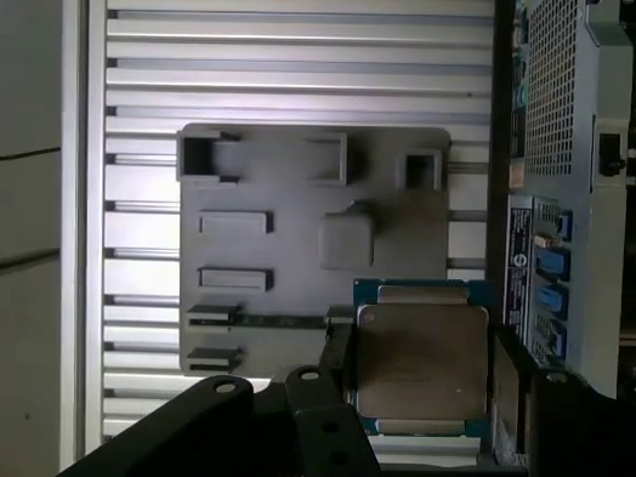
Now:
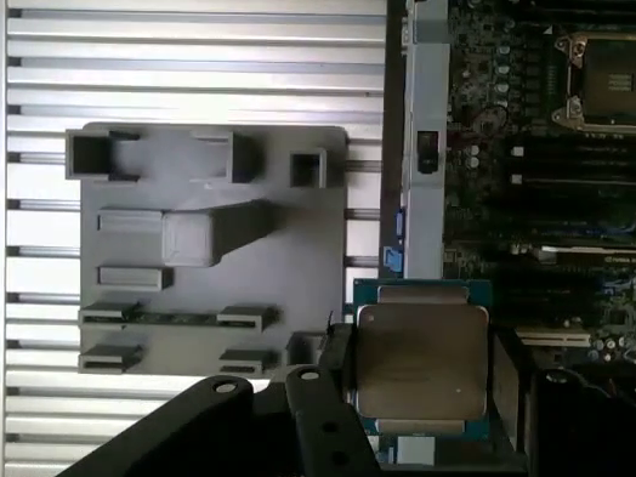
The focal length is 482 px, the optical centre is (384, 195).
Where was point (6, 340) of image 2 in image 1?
[103, 342]
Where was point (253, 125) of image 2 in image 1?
[356, 126]
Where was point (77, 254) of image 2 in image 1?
[175, 256]
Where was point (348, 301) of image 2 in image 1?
hidden
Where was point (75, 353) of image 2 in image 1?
[174, 356]
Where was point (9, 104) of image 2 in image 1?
[106, 106]
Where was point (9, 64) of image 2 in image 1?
[107, 66]
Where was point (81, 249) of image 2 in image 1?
[181, 251]
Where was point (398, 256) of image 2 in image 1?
[559, 258]
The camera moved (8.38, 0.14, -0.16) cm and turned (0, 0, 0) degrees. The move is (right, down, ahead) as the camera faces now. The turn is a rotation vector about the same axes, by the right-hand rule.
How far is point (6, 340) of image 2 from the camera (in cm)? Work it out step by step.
Same point in image 1: (103, 342)
Lens distortion: small
Without the rotation = (103, 342) rotated by (0, 0, 0) degrees = (103, 342)
Shift in x = 103 - 6 = 97 px
Pixels from centre = 103 - 384 = -281 px
Depth = (focal length · move right - pixels from centre · move ahead) / shift = (482 · 8.38 - (-281) · (-0.16)) / 97 = (4039.16 - 44.96) / 97 = 3994.2 / 97 = 41.2 cm
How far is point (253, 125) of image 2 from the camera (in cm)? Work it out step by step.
Same point in image 1: (356, 126)
Lens distortion: small
Without the rotation = (356, 126) rotated by (0, 0, 0) degrees = (356, 126)
Shift in x = 356 - 253 = 103 px
Pixels from centre = 356 - 384 = -28 px
Depth = (focal length · move right - pixels from centre · move ahead) / shift = (482 · 8.38 - (-28) · (-0.16)) / 103 = (4039.16 - 4.48) / 103 = 4034.68 / 103 = 39.2 cm
